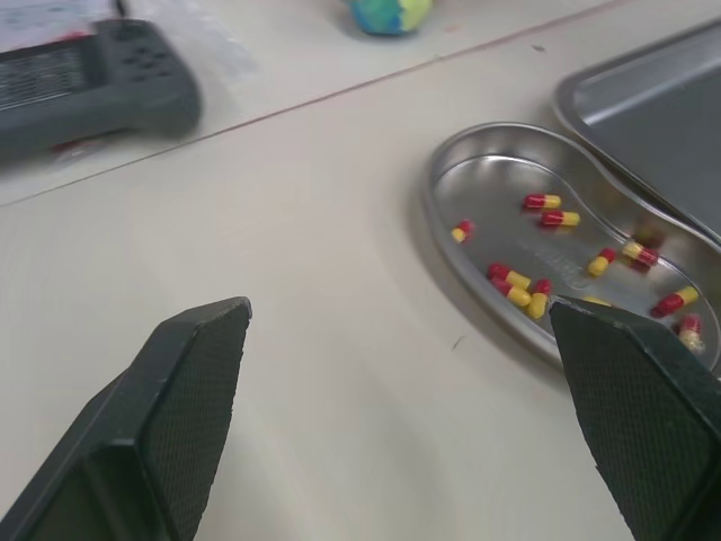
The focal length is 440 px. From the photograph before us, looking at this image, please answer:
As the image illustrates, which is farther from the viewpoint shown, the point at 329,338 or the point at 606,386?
the point at 329,338

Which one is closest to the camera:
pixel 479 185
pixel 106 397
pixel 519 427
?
pixel 106 397

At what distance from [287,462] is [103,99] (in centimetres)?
21.7

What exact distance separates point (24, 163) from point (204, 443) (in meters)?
0.274

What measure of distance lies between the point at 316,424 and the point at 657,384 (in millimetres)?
136

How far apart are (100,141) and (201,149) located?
0.061 meters

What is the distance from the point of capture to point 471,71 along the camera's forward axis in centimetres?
33.4

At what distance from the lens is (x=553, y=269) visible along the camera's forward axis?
0.231 metres

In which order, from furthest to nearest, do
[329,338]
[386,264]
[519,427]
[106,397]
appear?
[386,264] → [329,338] → [519,427] → [106,397]

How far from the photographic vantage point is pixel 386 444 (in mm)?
173

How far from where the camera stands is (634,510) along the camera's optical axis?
0.230 feet

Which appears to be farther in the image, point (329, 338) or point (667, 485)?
point (329, 338)

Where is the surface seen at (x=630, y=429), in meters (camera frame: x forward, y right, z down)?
(0.072, 0.044, 0.026)

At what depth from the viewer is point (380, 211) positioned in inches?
9.70

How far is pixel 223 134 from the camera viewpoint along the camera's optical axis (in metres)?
0.283

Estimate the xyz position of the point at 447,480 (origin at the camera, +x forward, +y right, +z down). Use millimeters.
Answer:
(166, 32, 78)

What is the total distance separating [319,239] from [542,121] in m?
0.182

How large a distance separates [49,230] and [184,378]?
0.221 meters

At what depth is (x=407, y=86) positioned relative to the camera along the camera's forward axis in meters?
0.320

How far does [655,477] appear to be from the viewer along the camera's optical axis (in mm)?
66

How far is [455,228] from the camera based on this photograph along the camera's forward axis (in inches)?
9.42

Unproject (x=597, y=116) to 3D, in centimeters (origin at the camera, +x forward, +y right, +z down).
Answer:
(30.7, 16.4, -11.0)

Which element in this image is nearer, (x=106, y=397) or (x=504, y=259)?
(x=106, y=397)
